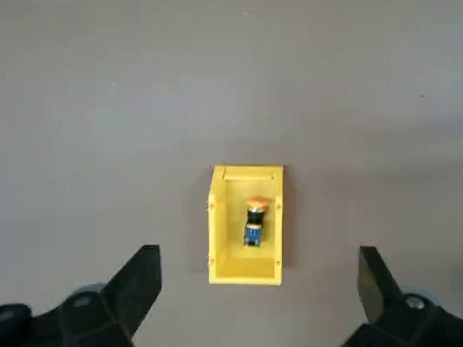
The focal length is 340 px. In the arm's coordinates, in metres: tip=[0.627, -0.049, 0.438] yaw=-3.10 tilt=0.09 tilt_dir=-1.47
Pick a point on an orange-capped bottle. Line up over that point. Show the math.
Orange-capped bottle: at (253, 221)
Going straight down, the gripper lands at: (280, 162)
Error right in the picture ~ -0.046 m
Error up in the picture ~ -0.096 m
Picture right, in the arm's axes = (cos(yaw), sin(yaw)) = (cos(-3.10), sin(-3.10)) = (-0.999, -0.042)
Picture up, in the arm's axes = (-sin(yaw), cos(yaw)) = (0.042, -0.999)
Move = error right * picture right + error up * picture up = -0.046 * (-0.999, -0.042) + (-0.096) * (0.042, -0.999) = (0.042, 0.098) m
Target = tip + move = (0.627, -0.049) + (0.042, 0.098) = (0.669, 0.049) m
Distance to move = sqrt(0.042**2 + 0.098**2) = 0.107 m
Lined up already (within 0.02 m)? 0.107 >= 0.02, so no
